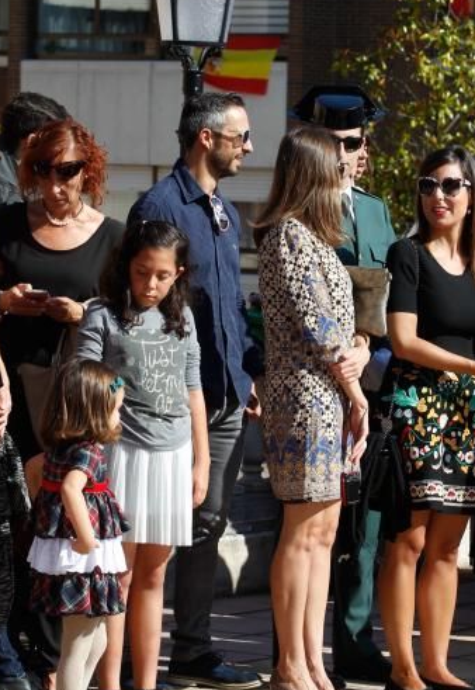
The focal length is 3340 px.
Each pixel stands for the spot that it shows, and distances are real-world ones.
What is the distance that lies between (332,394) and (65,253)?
1075mm

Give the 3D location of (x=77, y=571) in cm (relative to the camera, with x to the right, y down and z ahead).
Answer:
(-51, 72, 1071)

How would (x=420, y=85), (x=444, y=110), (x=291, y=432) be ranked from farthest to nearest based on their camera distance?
(x=420, y=85)
(x=444, y=110)
(x=291, y=432)

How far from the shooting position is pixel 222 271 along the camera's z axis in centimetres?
1255

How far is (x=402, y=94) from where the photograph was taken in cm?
5043

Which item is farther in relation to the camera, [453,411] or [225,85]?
[225,85]

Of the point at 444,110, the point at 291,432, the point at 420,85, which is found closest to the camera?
the point at 291,432

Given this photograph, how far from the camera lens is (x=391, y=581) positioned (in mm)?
12637

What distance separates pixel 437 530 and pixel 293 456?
104 centimetres

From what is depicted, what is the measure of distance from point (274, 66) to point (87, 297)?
43382mm

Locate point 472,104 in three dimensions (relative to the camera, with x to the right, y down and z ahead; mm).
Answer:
(2901, -2962, 41147)

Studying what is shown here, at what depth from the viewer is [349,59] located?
50.3 meters

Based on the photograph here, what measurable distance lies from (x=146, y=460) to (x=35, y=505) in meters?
0.55

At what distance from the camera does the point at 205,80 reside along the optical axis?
53736mm

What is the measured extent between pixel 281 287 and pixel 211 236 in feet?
2.63

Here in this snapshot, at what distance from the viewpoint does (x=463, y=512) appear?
12.5 meters

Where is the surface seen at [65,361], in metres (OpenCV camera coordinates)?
(-0.59, 0.06, 11.45)

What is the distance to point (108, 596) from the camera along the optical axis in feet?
35.4

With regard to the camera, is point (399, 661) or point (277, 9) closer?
point (399, 661)

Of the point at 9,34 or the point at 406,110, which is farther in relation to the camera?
the point at 9,34

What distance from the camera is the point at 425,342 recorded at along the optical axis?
1245 cm

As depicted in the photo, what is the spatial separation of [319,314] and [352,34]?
43769 millimetres

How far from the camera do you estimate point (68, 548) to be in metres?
10.7
